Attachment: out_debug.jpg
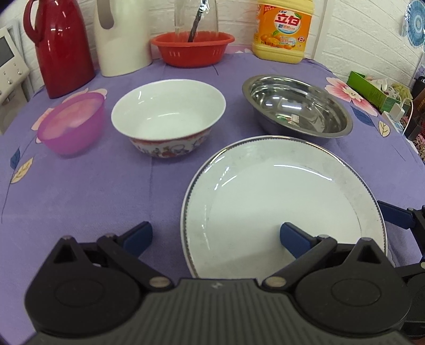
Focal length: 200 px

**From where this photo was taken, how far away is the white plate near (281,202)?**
16.6 centimeters

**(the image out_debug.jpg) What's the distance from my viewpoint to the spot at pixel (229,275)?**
12.3 centimeters

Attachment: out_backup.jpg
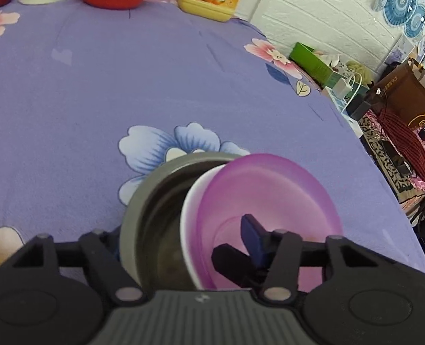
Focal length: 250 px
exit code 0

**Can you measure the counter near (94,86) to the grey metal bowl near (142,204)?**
17.7 centimeters

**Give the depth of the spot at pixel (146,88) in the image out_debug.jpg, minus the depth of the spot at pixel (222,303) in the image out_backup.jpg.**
14.3 centimeters

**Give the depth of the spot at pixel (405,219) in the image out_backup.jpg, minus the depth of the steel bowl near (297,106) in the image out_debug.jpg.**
5.2 centimeters

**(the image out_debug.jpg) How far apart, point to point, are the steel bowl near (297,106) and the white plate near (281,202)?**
15.5 centimeters

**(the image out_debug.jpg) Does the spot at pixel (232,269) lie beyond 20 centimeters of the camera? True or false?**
false

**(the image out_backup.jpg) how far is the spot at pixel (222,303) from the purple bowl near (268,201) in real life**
11.9 centimeters

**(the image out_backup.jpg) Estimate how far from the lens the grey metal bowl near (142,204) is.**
12.7 centimeters

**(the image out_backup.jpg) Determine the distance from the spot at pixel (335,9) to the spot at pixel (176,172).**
95.0 centimeters

